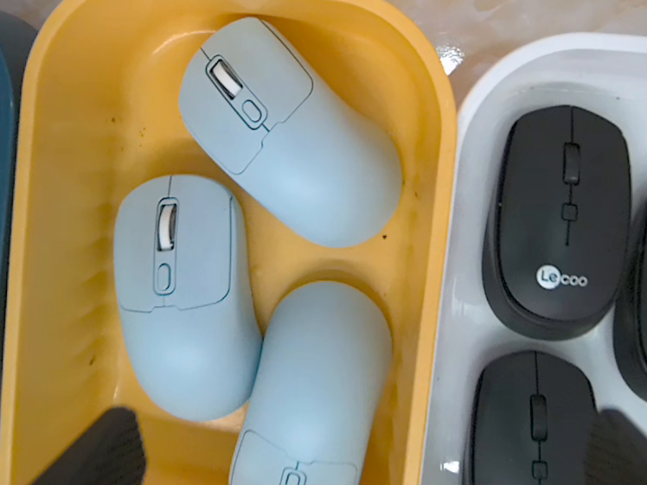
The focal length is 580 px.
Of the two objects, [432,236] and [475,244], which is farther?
[475,244]

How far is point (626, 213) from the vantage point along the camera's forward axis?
9.47 inches

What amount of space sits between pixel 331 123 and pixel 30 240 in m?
0.124

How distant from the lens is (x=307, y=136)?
0.768 ft

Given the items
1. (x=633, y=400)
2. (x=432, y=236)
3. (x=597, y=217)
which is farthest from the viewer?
(x=633, y=400)

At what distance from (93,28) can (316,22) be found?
0.294 feet

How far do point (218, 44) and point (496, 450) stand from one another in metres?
0.206

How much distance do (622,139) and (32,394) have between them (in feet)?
0.867

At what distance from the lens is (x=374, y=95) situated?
260 millimetres

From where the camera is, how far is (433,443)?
11.71 inches

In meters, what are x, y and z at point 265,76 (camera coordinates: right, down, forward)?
(-0.024, -0.065, 0.236)

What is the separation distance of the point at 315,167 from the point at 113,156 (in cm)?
10.3

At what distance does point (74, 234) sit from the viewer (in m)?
0.264

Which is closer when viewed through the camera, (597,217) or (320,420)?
(597,217)

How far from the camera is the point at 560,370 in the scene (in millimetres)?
269

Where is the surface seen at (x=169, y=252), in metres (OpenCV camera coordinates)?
(-0.065, 0.002, 0.260)

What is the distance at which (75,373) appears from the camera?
0.285m

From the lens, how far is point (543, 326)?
25.4 centimetres

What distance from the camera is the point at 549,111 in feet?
0.793

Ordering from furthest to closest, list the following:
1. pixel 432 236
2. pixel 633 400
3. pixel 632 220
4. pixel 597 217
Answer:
1. pixel 633 400
2. pixel 632 220
3. pixel 597 217
4. pixel 432 236

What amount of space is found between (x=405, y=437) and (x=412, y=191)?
9.4 cm

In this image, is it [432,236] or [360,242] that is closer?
[432,236]

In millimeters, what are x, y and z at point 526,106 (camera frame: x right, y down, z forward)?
(93, -58, 252)
